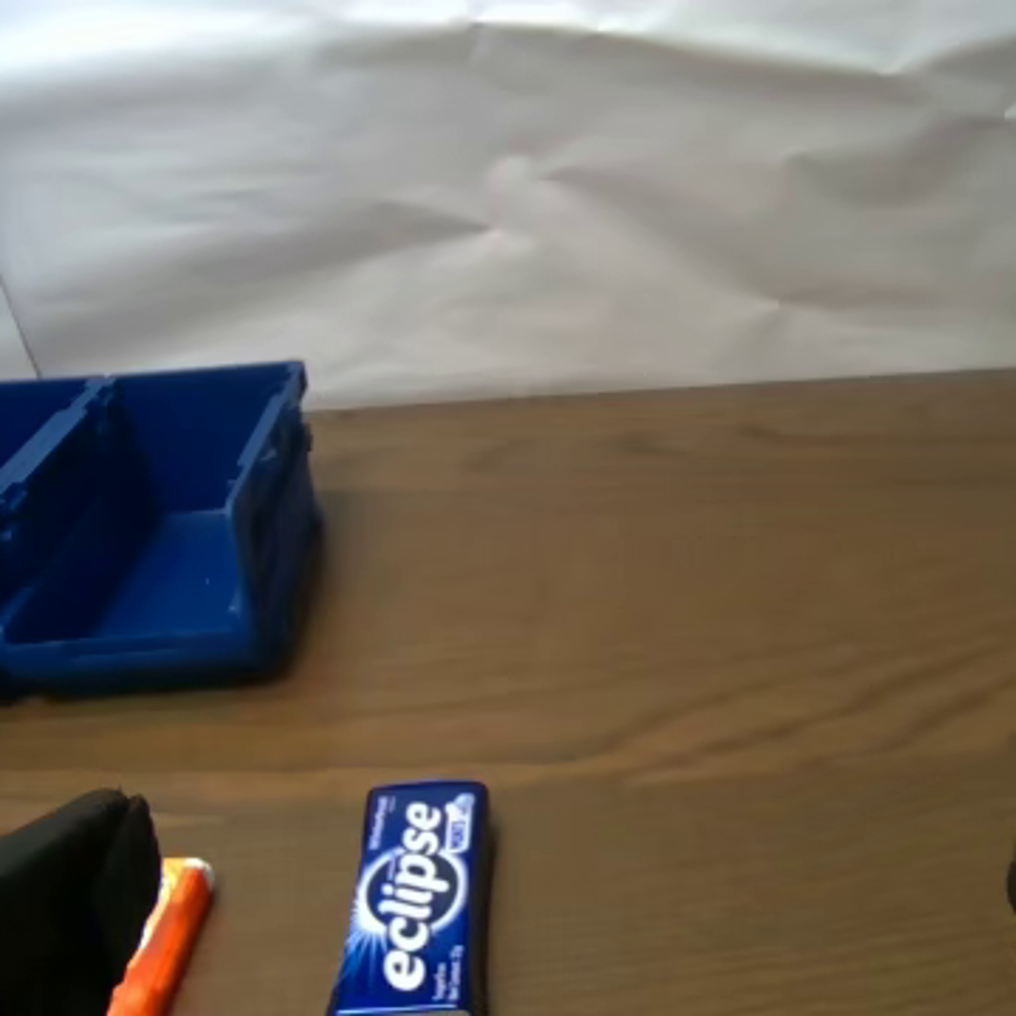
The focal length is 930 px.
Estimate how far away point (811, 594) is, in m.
0.42
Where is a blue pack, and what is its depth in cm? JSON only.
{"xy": [413, 958], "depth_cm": 24.7}
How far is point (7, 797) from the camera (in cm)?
32.7
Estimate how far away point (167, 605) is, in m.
0.42
